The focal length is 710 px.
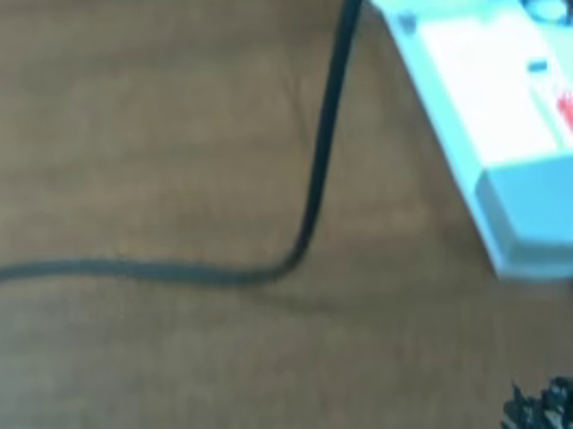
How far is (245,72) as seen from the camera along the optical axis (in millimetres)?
292

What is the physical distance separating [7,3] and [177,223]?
156mm

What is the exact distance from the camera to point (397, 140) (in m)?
0.273

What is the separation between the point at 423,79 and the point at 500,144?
0.049 metres

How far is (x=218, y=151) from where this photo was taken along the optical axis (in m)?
0.269

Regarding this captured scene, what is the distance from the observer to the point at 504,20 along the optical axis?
27.4cm

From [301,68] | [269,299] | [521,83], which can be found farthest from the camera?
[301,68]

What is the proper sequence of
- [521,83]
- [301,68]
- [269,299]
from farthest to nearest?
[301,68] > [521,83] > [269,299]

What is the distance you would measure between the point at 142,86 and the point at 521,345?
0.171 m

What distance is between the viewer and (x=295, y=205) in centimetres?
25.6

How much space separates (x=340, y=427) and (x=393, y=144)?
108 millimetres

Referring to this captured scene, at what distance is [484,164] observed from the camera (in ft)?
0.780

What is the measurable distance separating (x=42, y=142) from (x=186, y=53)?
73 millimetres

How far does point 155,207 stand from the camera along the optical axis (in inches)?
10.04

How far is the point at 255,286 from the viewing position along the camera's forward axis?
238 millimetres

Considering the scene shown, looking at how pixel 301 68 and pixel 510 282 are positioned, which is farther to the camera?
pixel 301 68

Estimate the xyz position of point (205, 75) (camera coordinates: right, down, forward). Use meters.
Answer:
(-0.034, -0.059, 0.291)

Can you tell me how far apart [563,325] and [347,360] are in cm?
6.8

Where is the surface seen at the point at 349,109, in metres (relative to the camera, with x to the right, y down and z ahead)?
(0.024, -0.042, 0.281)

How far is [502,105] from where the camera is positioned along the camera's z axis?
24.9cm

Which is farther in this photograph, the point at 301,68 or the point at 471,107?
the point at 301,68

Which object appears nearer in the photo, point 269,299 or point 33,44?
point 269,299

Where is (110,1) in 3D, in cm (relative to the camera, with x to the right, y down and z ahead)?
(-8.3, -10.0, 31.8)
